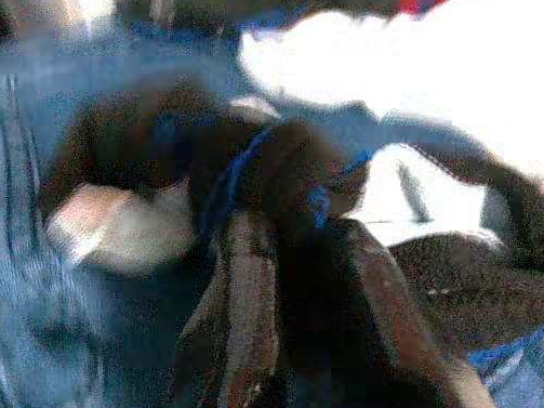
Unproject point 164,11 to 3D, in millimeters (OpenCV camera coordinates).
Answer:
(-57, -101, 229)

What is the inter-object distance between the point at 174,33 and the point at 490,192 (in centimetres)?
17.0

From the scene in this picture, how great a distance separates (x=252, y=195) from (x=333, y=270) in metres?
0.028

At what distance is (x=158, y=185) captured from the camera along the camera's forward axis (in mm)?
120

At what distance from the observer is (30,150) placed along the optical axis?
0.521 ft

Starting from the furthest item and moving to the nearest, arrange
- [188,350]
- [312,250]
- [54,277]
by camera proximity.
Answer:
[54,277]
[312,250]
[188,350]

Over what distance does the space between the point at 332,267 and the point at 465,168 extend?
6.6cm

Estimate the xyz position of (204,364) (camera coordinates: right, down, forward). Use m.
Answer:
(-0.009, 0.021, 0.057)

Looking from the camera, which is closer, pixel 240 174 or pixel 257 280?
pixel 257 280

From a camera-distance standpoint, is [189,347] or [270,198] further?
[270,198]

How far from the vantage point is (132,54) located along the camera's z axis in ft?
0.682

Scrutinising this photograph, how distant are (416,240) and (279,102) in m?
0.099

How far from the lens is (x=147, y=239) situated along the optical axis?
11.5 cm

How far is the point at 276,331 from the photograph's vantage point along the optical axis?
0.061 meters

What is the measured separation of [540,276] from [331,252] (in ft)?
0.184

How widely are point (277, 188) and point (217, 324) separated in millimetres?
39

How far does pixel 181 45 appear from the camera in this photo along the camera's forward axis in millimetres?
214

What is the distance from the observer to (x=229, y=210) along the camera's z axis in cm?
9.7

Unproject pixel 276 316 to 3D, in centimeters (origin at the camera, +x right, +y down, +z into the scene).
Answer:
(0.1, 1.6, 6.3)

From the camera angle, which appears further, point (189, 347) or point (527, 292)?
point (527, 292)

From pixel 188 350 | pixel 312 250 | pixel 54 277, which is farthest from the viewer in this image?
pixel 54 277

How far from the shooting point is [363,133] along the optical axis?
0.546 ft

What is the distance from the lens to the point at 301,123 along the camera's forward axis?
0.334 ft
